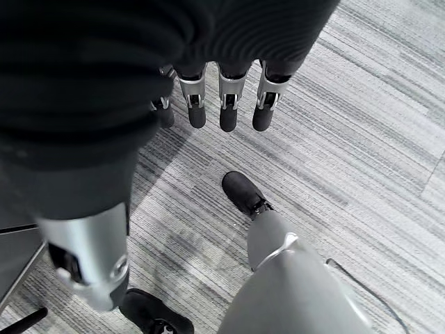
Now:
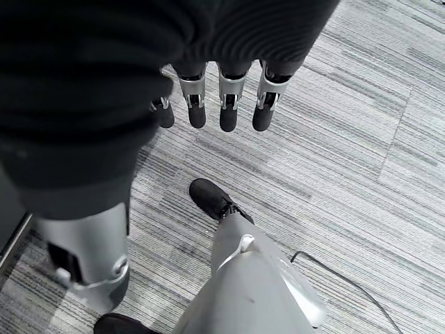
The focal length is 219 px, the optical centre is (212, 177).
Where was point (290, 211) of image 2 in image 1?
[323, 216]
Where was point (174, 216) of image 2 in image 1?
[204, 204]
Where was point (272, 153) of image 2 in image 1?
[311, 154]
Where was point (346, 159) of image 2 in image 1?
[390, 169]
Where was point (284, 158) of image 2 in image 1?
[324, 161]
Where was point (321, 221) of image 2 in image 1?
[355, 231]
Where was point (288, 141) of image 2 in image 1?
[330, 143]
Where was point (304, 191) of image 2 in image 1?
[341, 198]
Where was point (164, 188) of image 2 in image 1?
[197, 177]
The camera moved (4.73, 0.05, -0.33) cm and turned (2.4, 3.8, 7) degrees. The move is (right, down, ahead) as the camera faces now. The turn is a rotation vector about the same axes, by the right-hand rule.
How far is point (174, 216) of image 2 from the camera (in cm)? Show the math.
Same point in image 1: (204, 204)
Lens distortion: small
Without the rotation = (204, 204) rotated by (-2.4, -3.8, -7) degrees = (193, 215)
Shift in x = 193 - 174 = 19 px
Pixels from centre = 193 - 212 = -19 px
Depth = (focal length * move right - pixels from centre * move ahead) / shift = (219 * 4.73 - (-19) * (-0.33)) / 19 = (1035.87 - 6.27) / 19 = 1029.6 / 19 = 54.2 cm
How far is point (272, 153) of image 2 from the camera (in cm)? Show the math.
Same point in image 1: (311, 154)
Lens distortion: small
Without the rotation = (311, 154) rotated by (-2.4, -3.8, -7) degrees = (291, 153)
Shift in x = 291 - 272 = 19 px
Pixels from centre = 291 - 212 = 79 px
Depth = (focal length * move right - pixels from centre * move ahead) / shift = (219 * 4.73 - 79 * (-0.33)) / 19 = (1035.87 - (-26.07)) / 19 = 1061.94 / 19 = 55.9 cm
